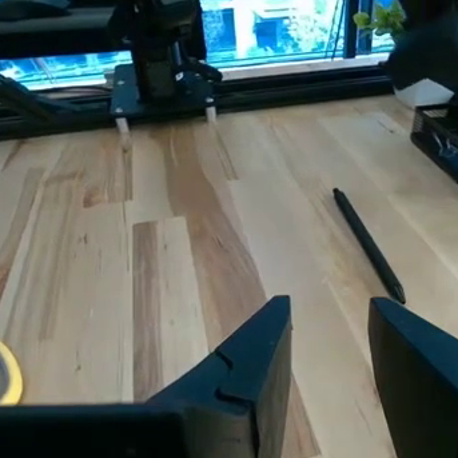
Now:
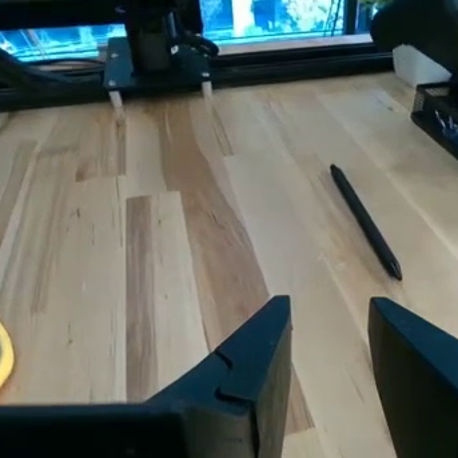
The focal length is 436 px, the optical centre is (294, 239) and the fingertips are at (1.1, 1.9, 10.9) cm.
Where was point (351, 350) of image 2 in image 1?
[356, 374]
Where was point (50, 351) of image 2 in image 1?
[58, 378]
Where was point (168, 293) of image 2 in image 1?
[174, 318]
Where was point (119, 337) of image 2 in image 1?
[126, 364]
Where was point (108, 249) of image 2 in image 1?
[115, 274]
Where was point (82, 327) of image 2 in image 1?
[89, 354]
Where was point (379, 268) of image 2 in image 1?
[382, 291]
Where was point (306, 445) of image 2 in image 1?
out of view
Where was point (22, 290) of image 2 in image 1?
[30, 316]
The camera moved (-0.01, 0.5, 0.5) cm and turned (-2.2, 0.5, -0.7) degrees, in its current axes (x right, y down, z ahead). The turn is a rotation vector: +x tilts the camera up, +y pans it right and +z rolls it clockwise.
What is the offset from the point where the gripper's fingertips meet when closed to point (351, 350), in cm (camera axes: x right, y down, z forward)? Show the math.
In image 1: (356, 374)
Lens distortion: small
Corrected for the turn = (356, 374) rotated by (2.2, -0.5, 0.7) degrees = (350, 356)
Shift in y = 356 - 350 = 6 px, too small to triangulate
Depth by eye: about 24.4 cm
Right of the camera = (x - centre x) * depth / focal length = (351 - 294) * 24.4 / 436 = 3.2 cm
Down from the camera = (y - centre y) * depth / focal length = (350 - 239) * 24.4 / 436 = 6.2 cm
From the fingertips = (right, down, depth) - fingertips = (3.2, 6.2, 24.4) - (1.1, 1.9, 10.9) = (2.1, 4.3, 13.5) cm
Between the fingers? no
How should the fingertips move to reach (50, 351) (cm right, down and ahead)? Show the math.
In image 1: (58, 378)
Lens distortion: small
Corrected for the turn = (58, 378) rotated by (2.2, -0.5, 0.7) degrees = (54, 358)
Shift in y = 358 - 351 = 7 px, too small to triangulate
Depth by eye: about 24.1 cm
Right of the camera: about -13.7 cm
Down from the camera: about 6.3 cm
From the fingertips = (right, down, depth) - fingertips = (-13.7, 6.3, 24.1) - (1.1, 1.9, 10.9) = (-14.8, 4.4, 13.2) cm
Between the fingers? no
